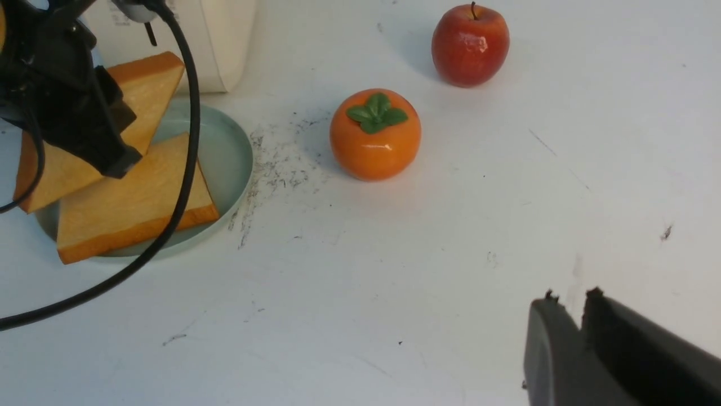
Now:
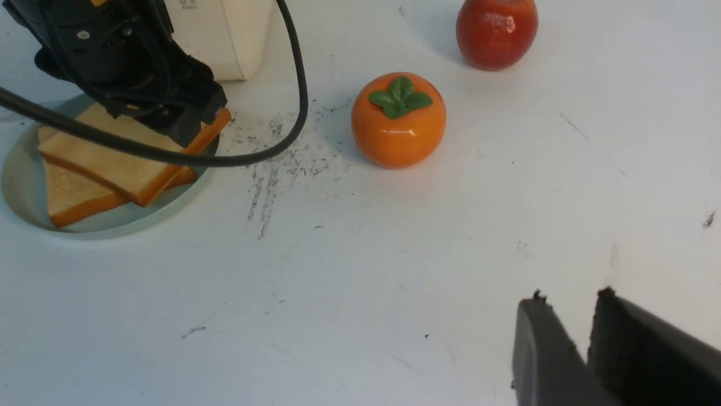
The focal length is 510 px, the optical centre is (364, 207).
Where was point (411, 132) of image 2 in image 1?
[387, 146]
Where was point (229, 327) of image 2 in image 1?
[209, 334]
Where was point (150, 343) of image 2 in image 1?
[130, 350]
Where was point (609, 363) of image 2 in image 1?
on the gripper
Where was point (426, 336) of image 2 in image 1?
[399, 343]
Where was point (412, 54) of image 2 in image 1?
[390, 70]
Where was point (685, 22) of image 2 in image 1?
[650, 43]
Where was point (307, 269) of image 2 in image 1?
[286, 278]
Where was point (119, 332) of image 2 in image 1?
[100, 339]
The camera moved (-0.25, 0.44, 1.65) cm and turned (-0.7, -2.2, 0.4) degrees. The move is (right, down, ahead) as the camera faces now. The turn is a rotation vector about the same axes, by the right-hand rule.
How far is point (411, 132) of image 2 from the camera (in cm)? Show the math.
In image 1: (387, 146)
Lens distortion: small
Corrected for the turn = (387, 146) rotated by (0.7, 2.2, -0.4) degrees = (406, 139)
Shift in y = 139 − 132 = 7 px, too small to triangulate
Depth by eye ≈ 42.4 cm
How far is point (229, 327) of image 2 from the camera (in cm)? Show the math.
In image 1: (209, 334)
Lens distortion: small
Corrected for the turn = (209, 334) rotated by (0.7, 2.2, -0.4) degrees = (231, 327)
Shift in x = 231 − 229 = 2 px, too small to triangulate
Depth by eye ≈ 37.5 cm
